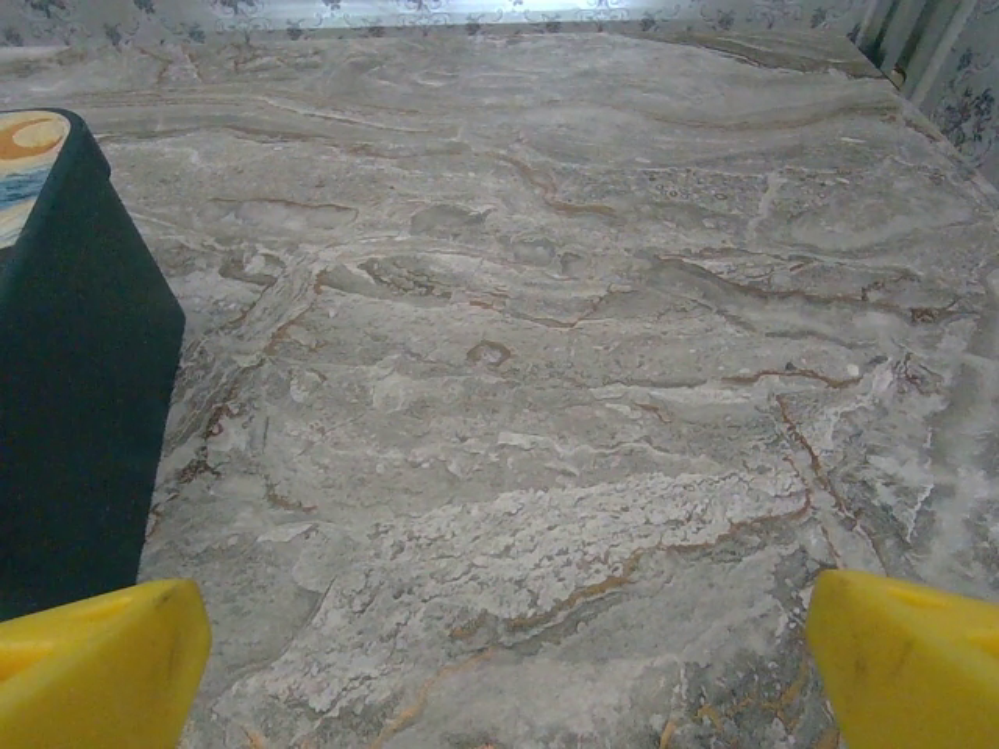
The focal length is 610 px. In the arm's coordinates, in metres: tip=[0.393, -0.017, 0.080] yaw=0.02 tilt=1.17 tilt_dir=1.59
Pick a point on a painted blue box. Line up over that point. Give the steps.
Painted blue box: at (71, 392)
Spot straight below the gripper: (509, 711)
Gap right in the image ≈ -0.102 m
Gap up in the image ≈ 0.057 m
Image right, in the arm's axes = (cos(yaw), sin(yaw)) = (cos(0.02), sin(0.02)) = (1.000, 0.020)
Image up, in the arm's axes = (-sin(yaw), cos(yaw)) = (-0.020, 1.000)
Move = gap right × image right + gap up × image up = -0.102 × (1.000, 0.020) + 0.057 × (-0.020, 1.000) = (-0.103, 0.055) m
Goal = tip + move = (0.393, -0.017) + (-0.103, 0.055) = (0.290, 0.038) m
Length of the move = √((-0.103)² + 0.055²) = 0.117 m
Lined up to begin with (within 0.02 m)? 0.117 ≥ 0.02, so no
